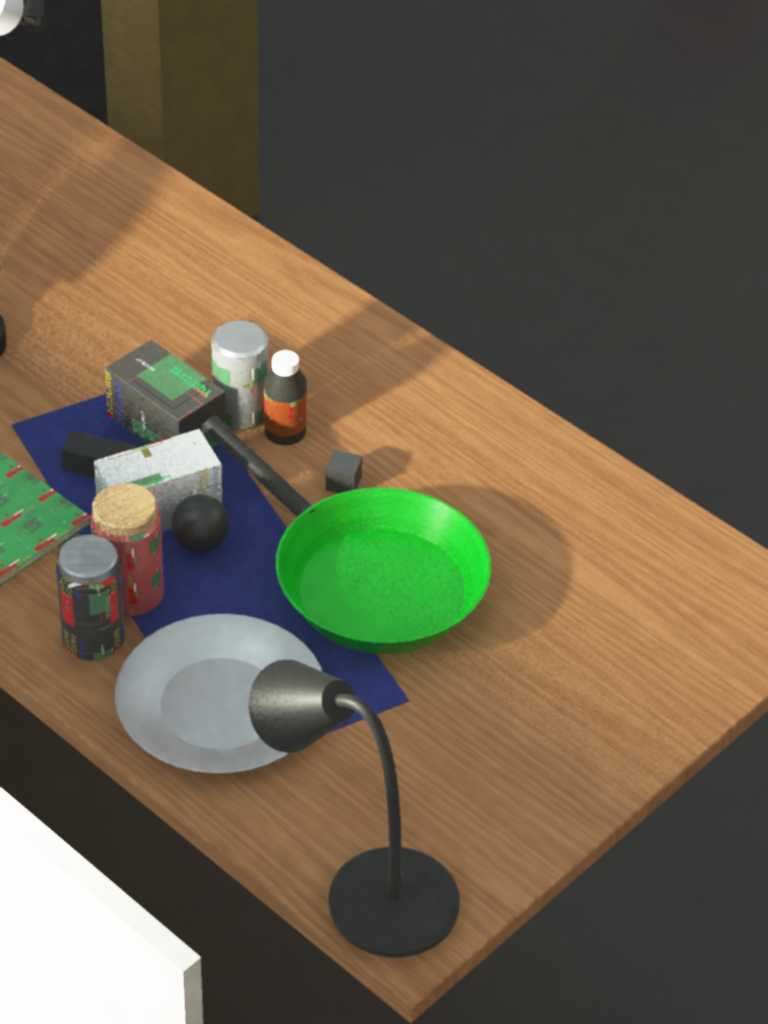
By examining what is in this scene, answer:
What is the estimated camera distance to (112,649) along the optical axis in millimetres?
2820

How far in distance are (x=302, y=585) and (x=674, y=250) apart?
176.6 centimetres

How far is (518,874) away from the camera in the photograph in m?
2.64

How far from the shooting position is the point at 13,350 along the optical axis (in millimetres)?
3185

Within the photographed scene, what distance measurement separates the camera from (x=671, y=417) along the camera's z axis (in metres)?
4.18

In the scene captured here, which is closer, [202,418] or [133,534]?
[133,534]

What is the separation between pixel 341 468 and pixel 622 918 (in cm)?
84.4

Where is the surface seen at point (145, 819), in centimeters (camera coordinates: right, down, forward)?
(-32.9, 42.4, 357.0)

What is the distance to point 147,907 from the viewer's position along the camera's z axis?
346.4 centimetres

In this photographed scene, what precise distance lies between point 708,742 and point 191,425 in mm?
711

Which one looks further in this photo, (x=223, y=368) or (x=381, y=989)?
(x=223, y=368)

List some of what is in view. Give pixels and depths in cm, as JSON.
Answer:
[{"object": "plate", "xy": [202, 690], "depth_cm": 279.5}, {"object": "pan", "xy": [372, 560], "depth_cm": 294.0}]

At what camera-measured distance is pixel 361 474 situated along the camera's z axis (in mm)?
3039

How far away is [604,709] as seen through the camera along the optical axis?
279.9 cm

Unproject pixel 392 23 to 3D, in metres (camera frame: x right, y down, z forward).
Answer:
(0.016, -0.934, 4.947)

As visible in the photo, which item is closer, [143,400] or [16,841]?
[16,841]

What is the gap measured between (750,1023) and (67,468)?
1157mm

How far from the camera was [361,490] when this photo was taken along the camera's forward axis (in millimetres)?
2962
